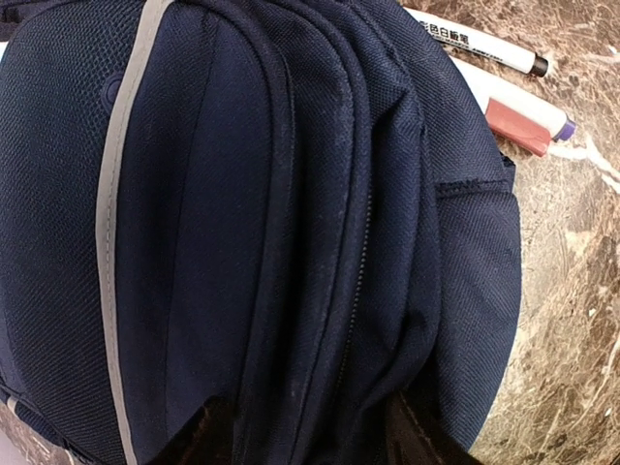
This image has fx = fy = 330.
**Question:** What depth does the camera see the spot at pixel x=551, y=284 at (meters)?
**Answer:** Approx. 0.117 m

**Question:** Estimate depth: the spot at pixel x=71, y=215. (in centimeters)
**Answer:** Approx. 10.2 cm

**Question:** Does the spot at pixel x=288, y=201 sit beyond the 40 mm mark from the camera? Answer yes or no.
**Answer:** Yes

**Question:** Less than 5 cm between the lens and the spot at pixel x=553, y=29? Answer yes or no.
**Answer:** No

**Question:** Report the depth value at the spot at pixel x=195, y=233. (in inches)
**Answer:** Approx. 3.8 in

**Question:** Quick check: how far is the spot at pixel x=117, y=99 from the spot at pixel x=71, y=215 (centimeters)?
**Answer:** Approx. 4.6 cm

